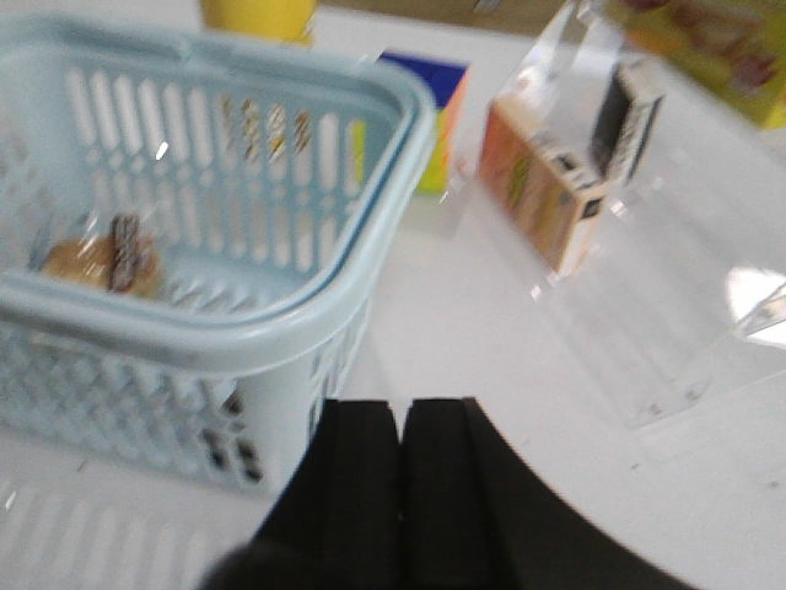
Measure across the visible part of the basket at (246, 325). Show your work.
Physical span ≈ 27.4 cm
Edges: (146, 465), (225, 35)
Span in pixels = sqrt((225 - 146)^2 + (465 - 35)^2) = 437 px
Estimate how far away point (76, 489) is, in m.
0.377
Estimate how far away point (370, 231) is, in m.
0.267
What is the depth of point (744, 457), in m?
0.399
